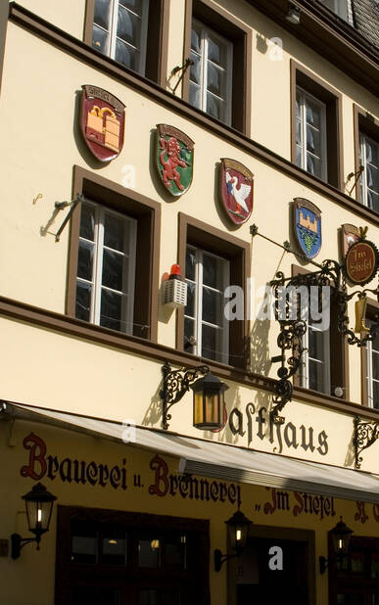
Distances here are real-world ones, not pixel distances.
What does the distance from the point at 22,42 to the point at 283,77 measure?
4.58 meters

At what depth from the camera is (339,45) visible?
47.2 feet

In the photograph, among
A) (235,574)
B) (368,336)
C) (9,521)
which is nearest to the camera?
(9,521)

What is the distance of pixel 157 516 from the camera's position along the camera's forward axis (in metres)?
10.1

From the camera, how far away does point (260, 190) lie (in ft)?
41.2

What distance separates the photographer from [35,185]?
9747mm

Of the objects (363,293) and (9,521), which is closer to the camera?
(9,521)

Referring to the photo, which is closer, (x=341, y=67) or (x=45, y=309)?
(x=45, y=309)

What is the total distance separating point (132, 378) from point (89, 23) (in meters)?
3.75

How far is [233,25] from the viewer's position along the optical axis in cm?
1285

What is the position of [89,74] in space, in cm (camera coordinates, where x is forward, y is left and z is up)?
(1059, 101, 232)

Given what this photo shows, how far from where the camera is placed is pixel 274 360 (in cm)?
1193

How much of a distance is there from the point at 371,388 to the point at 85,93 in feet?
19.9

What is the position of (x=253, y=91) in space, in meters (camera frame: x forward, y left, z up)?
(12.86, -0.81, 2.65)

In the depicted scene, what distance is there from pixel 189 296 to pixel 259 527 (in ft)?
8.99

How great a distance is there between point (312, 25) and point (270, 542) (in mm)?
6977

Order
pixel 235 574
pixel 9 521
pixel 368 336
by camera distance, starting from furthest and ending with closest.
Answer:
pixel 368 336 → pixel 235 574 → pixel 9 521

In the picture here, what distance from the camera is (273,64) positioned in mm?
13422

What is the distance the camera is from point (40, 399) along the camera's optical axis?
9.25 m

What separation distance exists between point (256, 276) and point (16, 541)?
4739mm

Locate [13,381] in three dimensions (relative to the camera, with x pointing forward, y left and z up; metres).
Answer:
(9.06, 1.54, -0.70)

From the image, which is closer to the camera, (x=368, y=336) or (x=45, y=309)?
(x=45, y=309)

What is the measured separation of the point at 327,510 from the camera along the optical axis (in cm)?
1249
